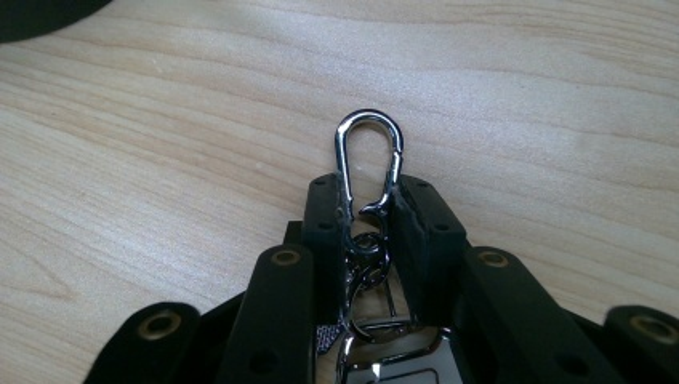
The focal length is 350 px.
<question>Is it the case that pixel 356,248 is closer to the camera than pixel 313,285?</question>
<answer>No</answer>
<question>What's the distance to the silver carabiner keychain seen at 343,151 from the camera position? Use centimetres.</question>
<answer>Approx. 11.1 cm</answer>
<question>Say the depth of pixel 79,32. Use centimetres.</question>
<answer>Approx. 11.8 cm</answer>
